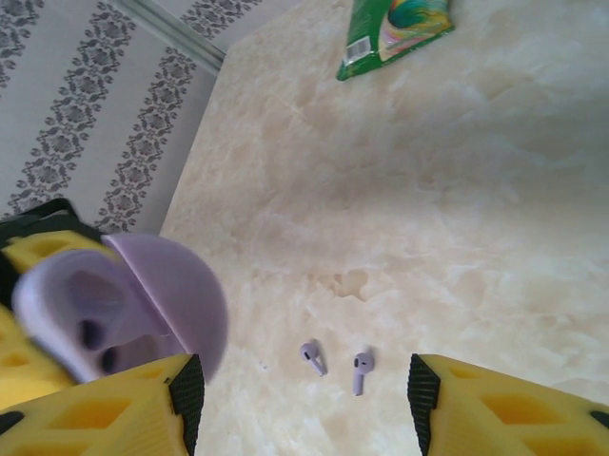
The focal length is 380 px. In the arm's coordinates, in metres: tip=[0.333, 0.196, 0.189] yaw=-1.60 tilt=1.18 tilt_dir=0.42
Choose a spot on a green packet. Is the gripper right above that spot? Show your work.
Green packet: at (387, 28)
Going straight down, the gripper lands at: (545, 413)
Offset right in the picture ~ -0.025 m
Offset up in the picture ~ 0.340 m
Picture right, in the arm's axes = (cos(yaw), sin(yaw)) = (cos(-1.60), sin(-1.60)) = (-0.029, -1.000)
Picture up, in the arm's axes = (-sin(yaw), cos(yaw)) = (1.000, -0.029)
Move = offset right * picture right + offset up * picture up = -0.025 * (-0.029, -1.000) + 0.340 * (1.000, -0.029) = (0.341, 0.015) m
Goal = tip + move = (0.333, 0.196) + (0.341, 0.015) = (0.674, 0.211) m
Distance to move = sqrt(0.341**2 + 0.015**2) = 0.341 m
Lined up (within 0.02 m)? 0.341 >= 0.02, so no
